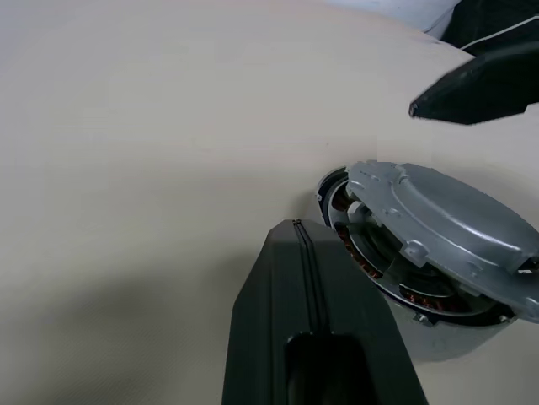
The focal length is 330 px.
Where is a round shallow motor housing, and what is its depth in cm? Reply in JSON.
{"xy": [450, 255], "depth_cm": 11.3}
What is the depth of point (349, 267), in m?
0.070
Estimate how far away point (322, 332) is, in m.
0.058
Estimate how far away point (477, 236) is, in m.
0.115
